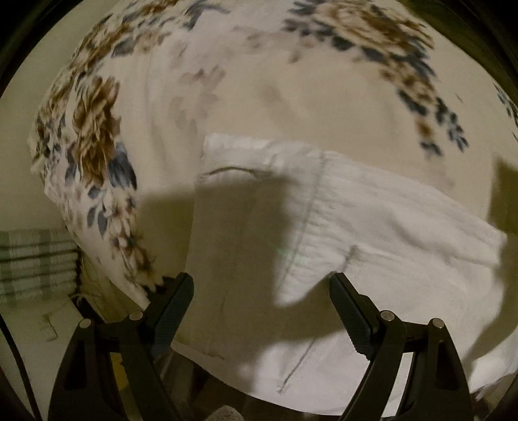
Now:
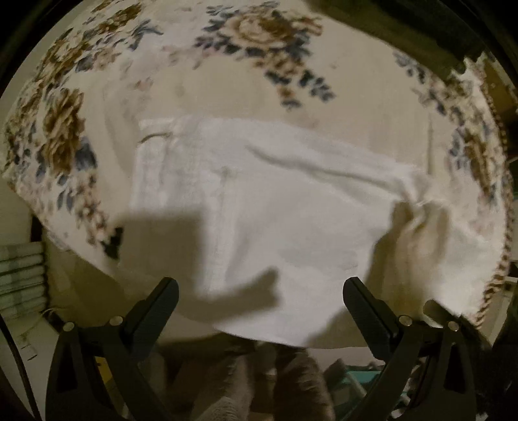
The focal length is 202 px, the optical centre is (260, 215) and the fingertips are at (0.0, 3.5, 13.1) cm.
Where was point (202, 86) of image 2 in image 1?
[308, 92]
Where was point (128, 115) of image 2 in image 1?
[184, 120]
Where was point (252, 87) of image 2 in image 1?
[381, 109]
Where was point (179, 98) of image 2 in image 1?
[270, 106]
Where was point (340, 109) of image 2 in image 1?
[476, 166]
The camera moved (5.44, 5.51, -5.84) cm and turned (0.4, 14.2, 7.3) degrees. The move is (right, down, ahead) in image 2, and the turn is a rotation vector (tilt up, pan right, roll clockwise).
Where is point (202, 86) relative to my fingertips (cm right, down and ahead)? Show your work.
In image 1: (308, 92)
Lens distortion: too large to triangulate
Depth by eye ≈ 18.0 cm
Right of the camera ≈ -6.4 cm
Down from the camera ≈ -14.1 cm
From the fingertips = (right, down, depth) - fingertips = (-6.4, -14.1, 18.0) - (0.0, 3.5, 13.1) = (-6.4, -17.6, 4.9) cm
If I closed now, would that point be between the fingertips? no
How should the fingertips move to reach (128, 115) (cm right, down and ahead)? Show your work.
In image 1: (184, 120)
Lens distortion: too large to triangulate
Depth by eye ≈ 18.2 cm
Right of the camera ≈ -16.0 cm
Down from the camera ≈ -12.2 cm
From the fingertips = (right, down, depth) - fingertips = (-16.0, -12.2, 18.2) - (0.0, 3.5, 13.1) = (-16.0, -15.7, 5.1) cm
If I closed now, would that point be between the fingertips? no
